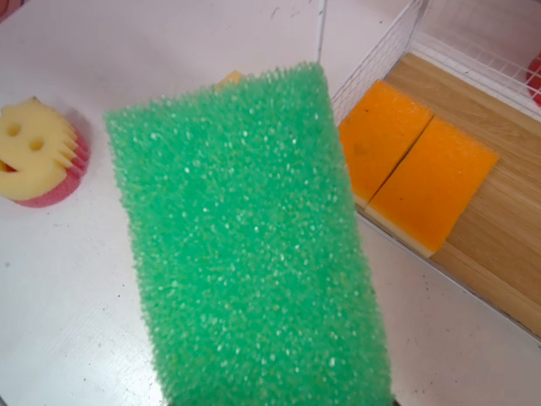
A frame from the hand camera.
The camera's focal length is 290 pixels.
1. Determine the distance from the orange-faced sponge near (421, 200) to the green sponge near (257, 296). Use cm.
23.7 centimeters or so.
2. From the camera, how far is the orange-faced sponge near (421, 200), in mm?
The depth is 268 millimeters.
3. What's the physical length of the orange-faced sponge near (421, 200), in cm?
11.8 centimeters.
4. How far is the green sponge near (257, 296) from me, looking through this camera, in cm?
Somewhere near 8.1 centimeters.
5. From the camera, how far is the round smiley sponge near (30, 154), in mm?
It's about 298 millimeters away.
